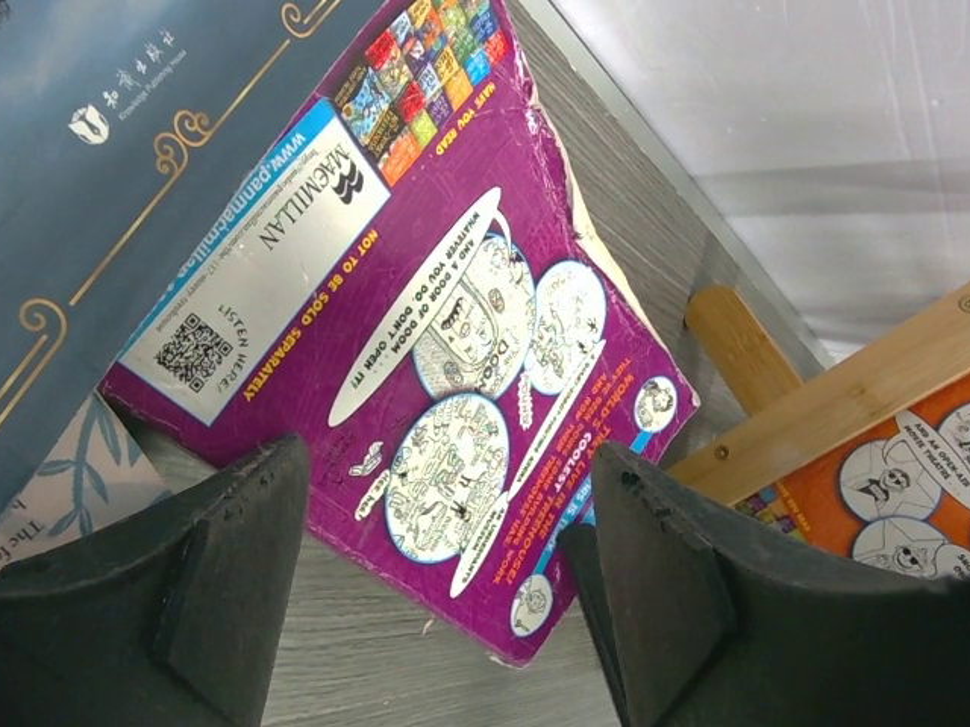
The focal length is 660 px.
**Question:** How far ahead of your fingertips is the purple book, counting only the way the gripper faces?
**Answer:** Estimated 3.2 centimeters.

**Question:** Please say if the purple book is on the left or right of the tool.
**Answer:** Confirmed: left.

